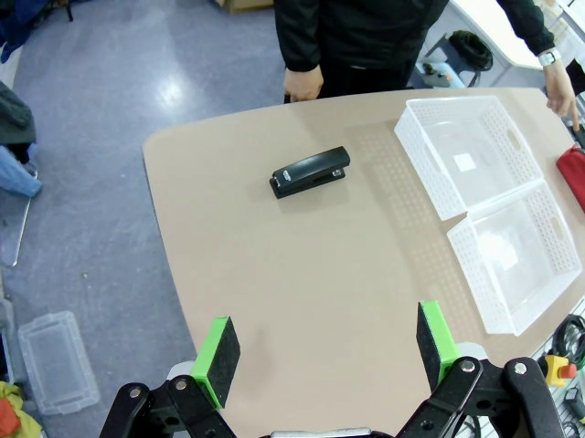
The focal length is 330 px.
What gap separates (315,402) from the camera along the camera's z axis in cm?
39.2

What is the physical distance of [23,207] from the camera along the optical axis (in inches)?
46.75

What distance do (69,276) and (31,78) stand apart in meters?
1.34

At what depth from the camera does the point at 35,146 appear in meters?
1.22

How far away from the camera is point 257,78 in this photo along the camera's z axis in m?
1.74

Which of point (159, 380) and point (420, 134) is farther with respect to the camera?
point (159, 380)

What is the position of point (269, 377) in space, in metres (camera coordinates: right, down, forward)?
(-0.032, 0.196, 0.393)

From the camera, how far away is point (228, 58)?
1752 millimetres

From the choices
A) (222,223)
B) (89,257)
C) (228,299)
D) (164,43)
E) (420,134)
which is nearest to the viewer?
(228,299)

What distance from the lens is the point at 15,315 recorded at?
3.356 ft

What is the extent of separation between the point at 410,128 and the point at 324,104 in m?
0.16

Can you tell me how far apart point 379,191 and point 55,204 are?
1426mm

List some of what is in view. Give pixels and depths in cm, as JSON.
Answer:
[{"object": "stapler", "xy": [309, 172], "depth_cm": 45.8}]

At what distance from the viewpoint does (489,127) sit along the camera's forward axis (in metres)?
0.64

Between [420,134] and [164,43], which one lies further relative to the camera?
[164,43]

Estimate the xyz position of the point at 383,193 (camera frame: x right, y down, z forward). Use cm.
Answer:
(14.5, -4.9, 52.8)

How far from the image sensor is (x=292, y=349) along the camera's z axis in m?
0.41

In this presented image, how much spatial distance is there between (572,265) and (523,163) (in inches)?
9.66
